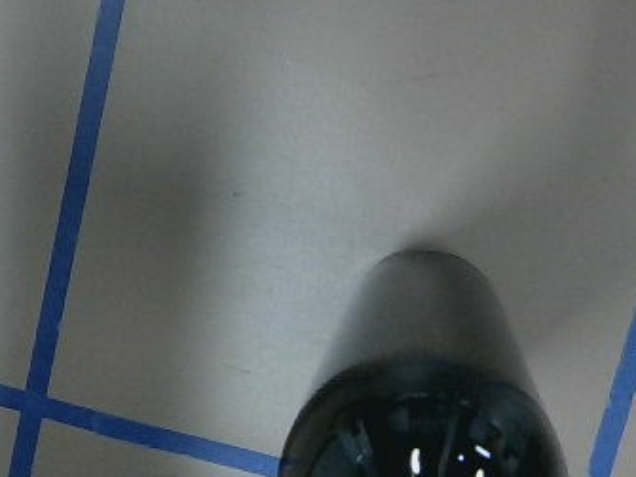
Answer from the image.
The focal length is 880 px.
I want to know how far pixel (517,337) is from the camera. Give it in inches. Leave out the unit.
14.2
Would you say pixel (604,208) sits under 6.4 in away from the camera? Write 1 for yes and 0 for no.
0
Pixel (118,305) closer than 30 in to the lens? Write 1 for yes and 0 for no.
1
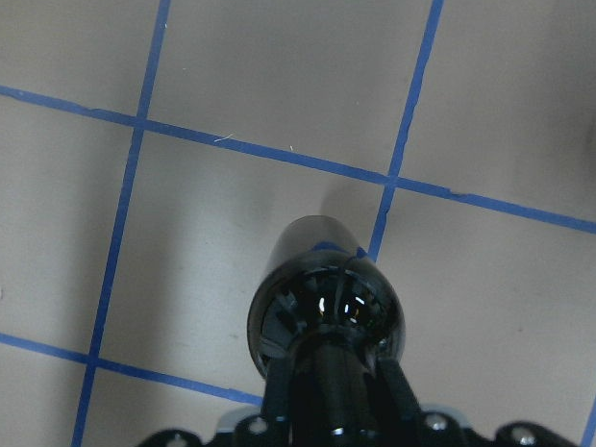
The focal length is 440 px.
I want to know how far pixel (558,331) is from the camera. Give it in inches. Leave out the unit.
16.3
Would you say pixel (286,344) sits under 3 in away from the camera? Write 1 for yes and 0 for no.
0
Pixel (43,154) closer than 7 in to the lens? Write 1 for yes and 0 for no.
0
